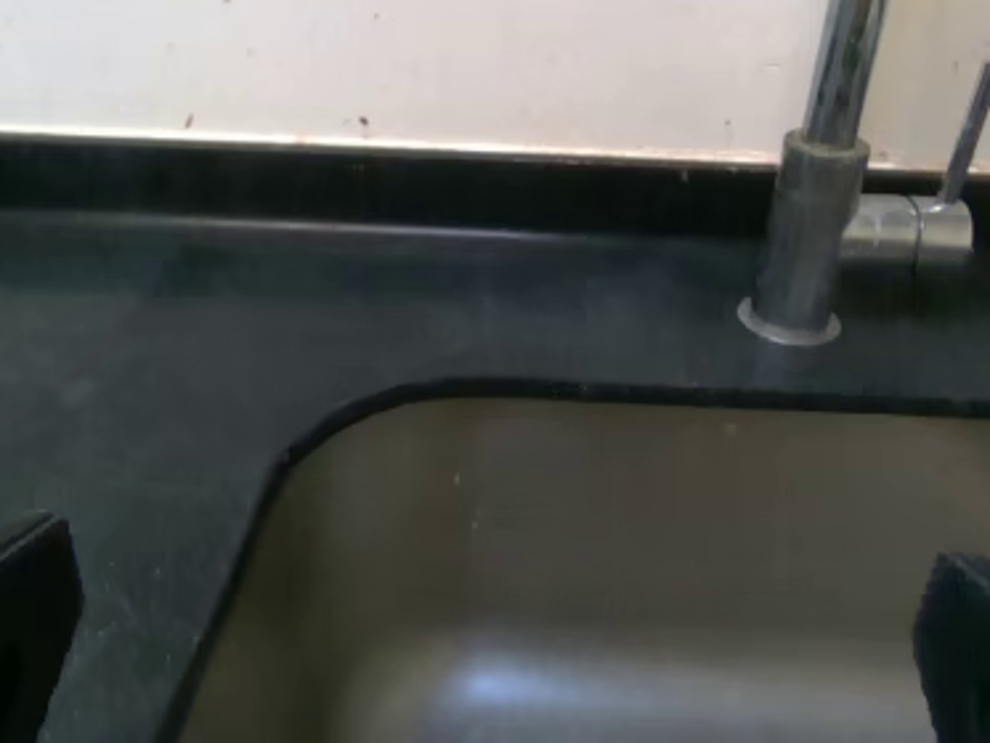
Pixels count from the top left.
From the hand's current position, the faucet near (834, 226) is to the right.
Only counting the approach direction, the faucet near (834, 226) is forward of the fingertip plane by 10.9 inches.
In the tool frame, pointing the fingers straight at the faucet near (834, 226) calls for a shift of 5.6 inches to the right and 3.4 inches down.
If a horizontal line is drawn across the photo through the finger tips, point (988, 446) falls above it.
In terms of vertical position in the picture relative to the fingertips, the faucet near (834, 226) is further up.
